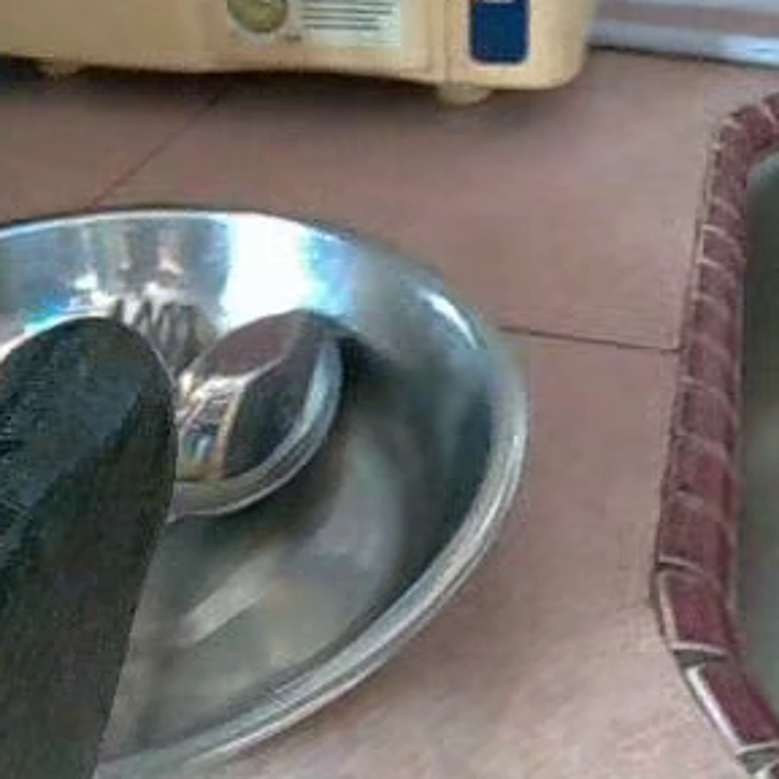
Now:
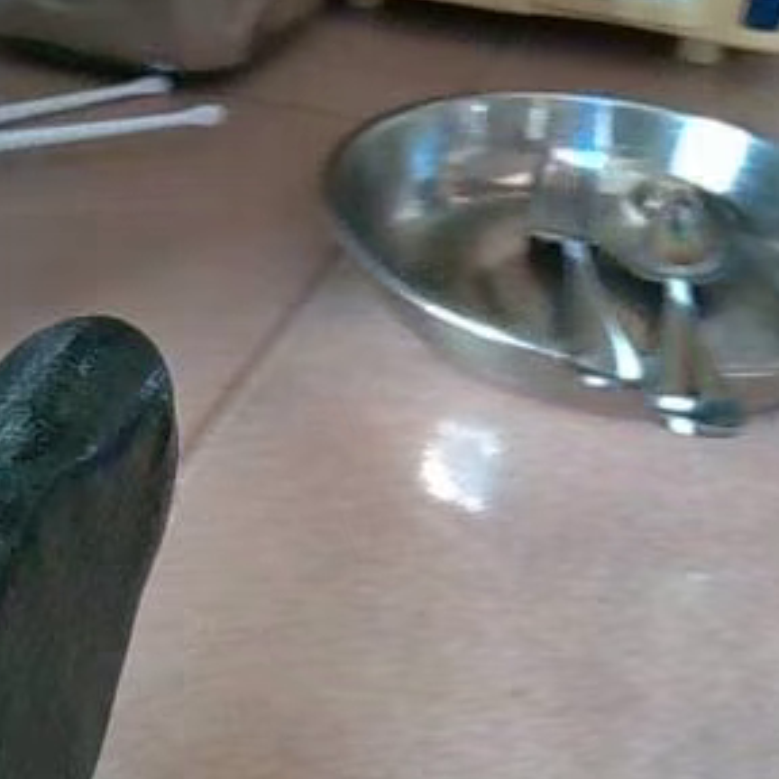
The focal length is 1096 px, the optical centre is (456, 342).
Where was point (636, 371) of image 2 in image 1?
hidden
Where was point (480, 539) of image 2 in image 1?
out of view
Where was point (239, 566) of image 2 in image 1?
out of view
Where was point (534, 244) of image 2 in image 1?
hidden
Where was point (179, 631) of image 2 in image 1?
out of view
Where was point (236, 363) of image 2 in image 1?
out of view
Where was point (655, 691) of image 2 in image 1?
out of view
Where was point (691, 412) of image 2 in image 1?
out of view
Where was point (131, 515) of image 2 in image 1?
on the gripper
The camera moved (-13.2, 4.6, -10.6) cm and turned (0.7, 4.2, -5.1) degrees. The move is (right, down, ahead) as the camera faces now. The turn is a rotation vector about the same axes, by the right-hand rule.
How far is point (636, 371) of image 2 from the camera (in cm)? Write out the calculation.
Match in image 1: hidden, so can't triangulate
Depth by eye ≈ 26.8 cm
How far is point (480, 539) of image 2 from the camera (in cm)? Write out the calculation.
Match in image 1: out of view, so can't triangulate
Depth by eye ≈ 23.1 cm
